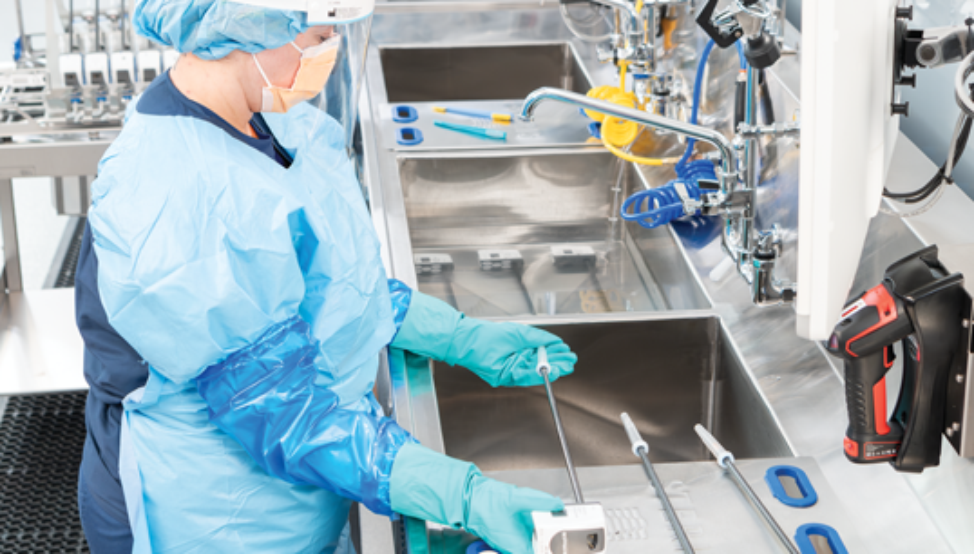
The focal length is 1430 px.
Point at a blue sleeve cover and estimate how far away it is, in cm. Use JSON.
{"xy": [303, 419], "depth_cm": 177.8}
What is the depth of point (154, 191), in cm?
174.5
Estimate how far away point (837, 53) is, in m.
1.414
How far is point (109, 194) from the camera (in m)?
1.760
